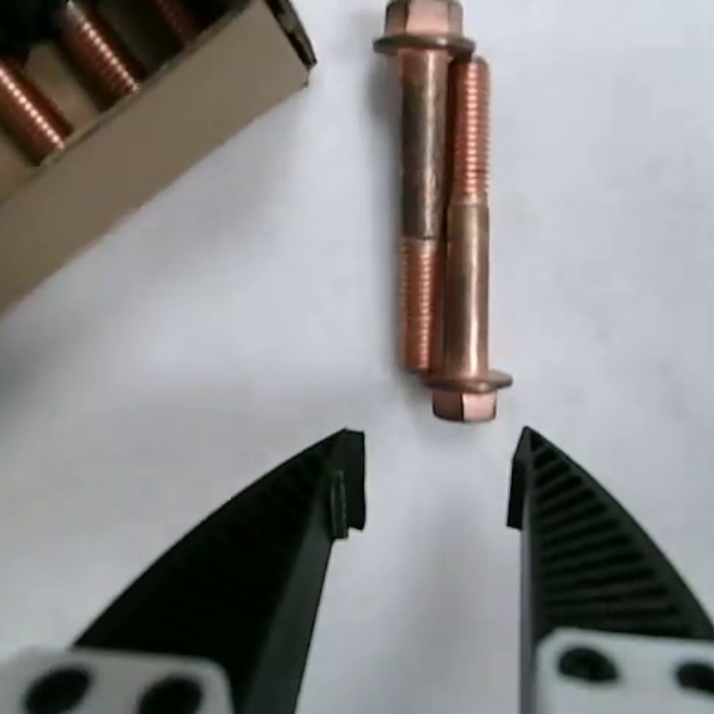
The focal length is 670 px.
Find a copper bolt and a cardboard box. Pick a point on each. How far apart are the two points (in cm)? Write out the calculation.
Copper bolt: pixel (18, 104), depth ≈ 13.4 cm
Cardboard box: pixel (5, 222), depth ≈ 10.8 cm
Offset in the image plane ≈ 3.1 cm
Depth offset = 13.4 - 10.8 = 2.6 cm
Straight-line distance = √(offset in the image plane² + depth offset²) = √(3.1² + 2.6²) = 4.0 cm
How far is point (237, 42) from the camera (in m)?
0.104
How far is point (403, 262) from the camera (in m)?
0.144
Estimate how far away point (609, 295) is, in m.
0.154
